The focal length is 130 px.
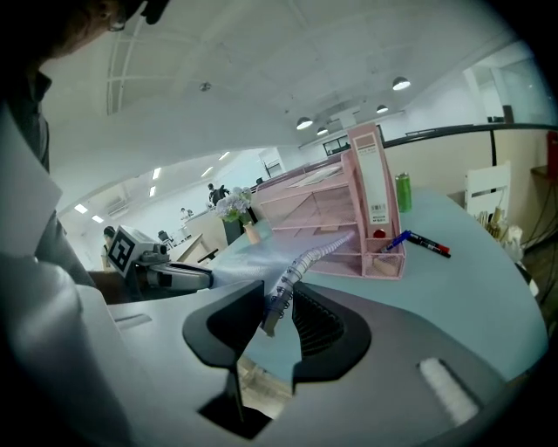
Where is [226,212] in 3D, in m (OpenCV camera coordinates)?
(-0.215, -0.021, 0.499)

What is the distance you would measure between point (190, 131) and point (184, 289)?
319.2 centimetres

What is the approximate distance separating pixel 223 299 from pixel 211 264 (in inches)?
29.58

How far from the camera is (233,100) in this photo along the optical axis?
8.594ft

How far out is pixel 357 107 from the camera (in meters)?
4.165

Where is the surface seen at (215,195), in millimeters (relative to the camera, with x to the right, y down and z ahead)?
(-543, -191, 1032)

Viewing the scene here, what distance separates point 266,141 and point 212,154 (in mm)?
2044

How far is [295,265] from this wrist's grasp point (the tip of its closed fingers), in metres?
0.023

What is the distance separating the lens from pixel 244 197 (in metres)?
0.563

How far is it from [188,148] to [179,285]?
120.12 inches

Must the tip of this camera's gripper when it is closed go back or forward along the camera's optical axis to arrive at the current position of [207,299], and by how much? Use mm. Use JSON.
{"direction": "back", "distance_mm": 42}

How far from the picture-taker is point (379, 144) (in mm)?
191

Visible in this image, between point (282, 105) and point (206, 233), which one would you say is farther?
point (282, 105)

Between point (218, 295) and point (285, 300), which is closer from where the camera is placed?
point (218, 295)

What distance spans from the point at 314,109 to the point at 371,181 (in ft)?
19.683

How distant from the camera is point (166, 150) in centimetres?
181.5

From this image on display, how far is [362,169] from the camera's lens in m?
0.234

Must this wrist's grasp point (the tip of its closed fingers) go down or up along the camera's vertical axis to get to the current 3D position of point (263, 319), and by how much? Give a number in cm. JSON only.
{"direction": "down", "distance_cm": 3.3}

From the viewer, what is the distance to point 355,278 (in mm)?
289

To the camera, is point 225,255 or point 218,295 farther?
point 225,255

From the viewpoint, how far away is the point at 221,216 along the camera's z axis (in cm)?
50.5

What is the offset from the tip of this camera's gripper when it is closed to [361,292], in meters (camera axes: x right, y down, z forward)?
(0.193, 0.117, 0.141)

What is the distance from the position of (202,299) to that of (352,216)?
27.1 cm

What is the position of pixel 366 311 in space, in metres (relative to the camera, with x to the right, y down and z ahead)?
(0.046, 0.049, 0.053)

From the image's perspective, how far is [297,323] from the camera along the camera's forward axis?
0.087 metres

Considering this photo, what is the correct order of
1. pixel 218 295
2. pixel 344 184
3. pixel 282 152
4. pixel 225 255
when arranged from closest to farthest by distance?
1. pixel 218 295
2. pixel 344 184
3. pixel 225 255
4. pixel 282 152

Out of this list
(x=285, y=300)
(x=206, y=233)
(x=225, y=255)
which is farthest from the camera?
(x=206, y=233)
